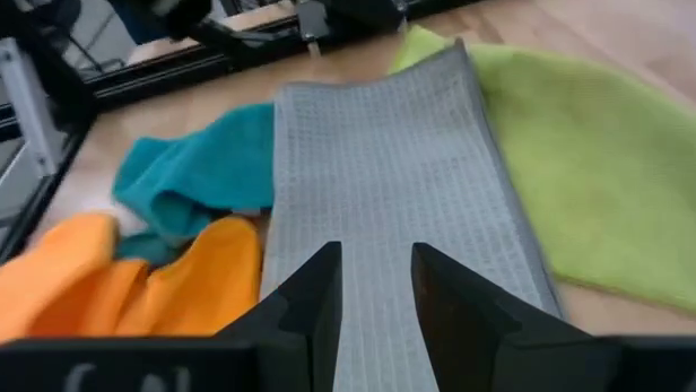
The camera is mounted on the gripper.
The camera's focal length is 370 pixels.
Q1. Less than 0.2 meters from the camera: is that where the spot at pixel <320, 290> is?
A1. Yes

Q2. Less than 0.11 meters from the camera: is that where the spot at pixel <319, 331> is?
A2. Yes

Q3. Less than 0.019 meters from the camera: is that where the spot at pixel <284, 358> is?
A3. No

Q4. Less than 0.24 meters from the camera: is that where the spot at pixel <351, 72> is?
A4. No

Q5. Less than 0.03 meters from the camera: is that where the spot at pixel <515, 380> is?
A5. No

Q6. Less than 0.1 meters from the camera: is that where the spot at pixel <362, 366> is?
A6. No

